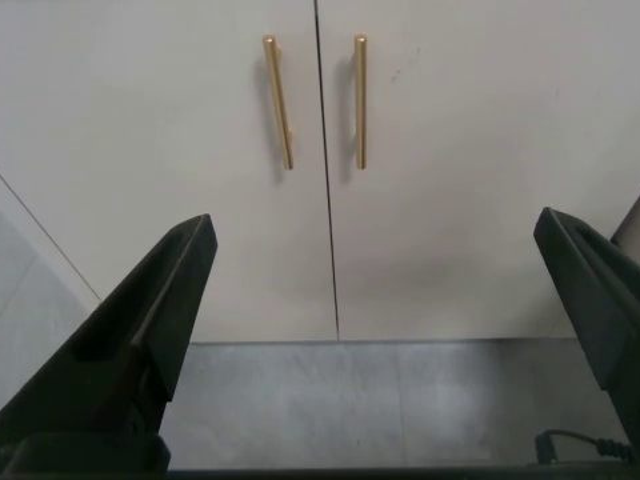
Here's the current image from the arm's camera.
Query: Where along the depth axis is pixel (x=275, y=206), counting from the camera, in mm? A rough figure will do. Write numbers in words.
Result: five hundred thirty-nine millimetres
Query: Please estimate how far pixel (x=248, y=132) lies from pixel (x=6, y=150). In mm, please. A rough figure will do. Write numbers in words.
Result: two hundred seventy millimetres
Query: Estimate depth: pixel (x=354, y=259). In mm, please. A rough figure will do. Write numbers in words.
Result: six hundred seventeen millimetres
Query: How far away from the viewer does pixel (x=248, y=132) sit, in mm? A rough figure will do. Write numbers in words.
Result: four hundred sixty millimetres
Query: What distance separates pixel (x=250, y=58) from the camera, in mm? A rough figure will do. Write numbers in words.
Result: three hundred ninety-nine millimetres
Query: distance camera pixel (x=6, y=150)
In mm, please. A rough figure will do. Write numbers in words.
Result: four hundred ninety-two millimetres
